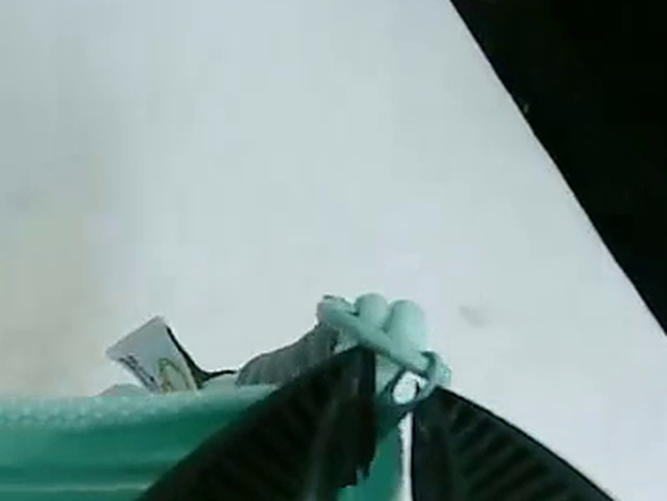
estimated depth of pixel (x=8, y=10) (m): 0.333
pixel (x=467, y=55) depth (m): 0.419
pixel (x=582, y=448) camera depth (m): 0.377
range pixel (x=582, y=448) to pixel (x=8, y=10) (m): 0.295
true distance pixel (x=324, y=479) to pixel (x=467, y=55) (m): 0.339
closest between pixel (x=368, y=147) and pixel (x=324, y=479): pixel (x=324, y=479)
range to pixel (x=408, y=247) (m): 0.372
